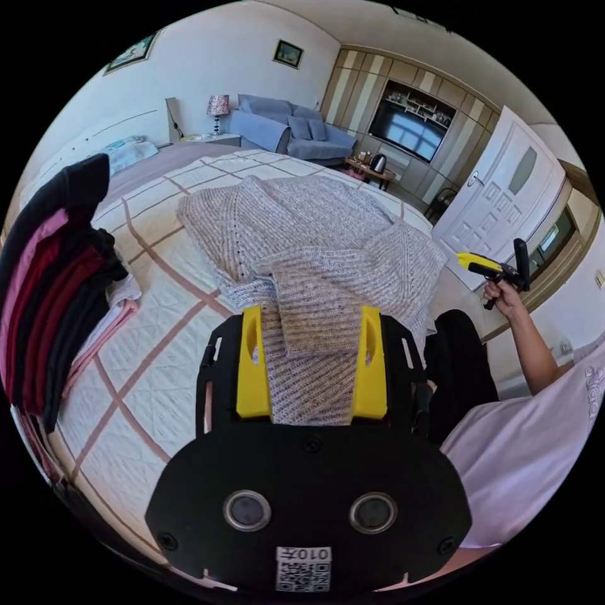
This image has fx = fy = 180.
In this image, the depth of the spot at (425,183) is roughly 237.2 centimeters.
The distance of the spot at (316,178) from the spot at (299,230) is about 39.6 centimeters.
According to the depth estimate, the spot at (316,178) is 56.0 centimeters from the camera.
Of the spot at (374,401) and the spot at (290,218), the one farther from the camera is the spot at (290,218).
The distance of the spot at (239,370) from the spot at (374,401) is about 6.1 centimeters.
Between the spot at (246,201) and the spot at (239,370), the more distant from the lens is the spot at (246,201).
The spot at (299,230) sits 34.5 centimeters from the camera.
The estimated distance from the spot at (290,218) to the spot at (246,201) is 13.6 centimeters.
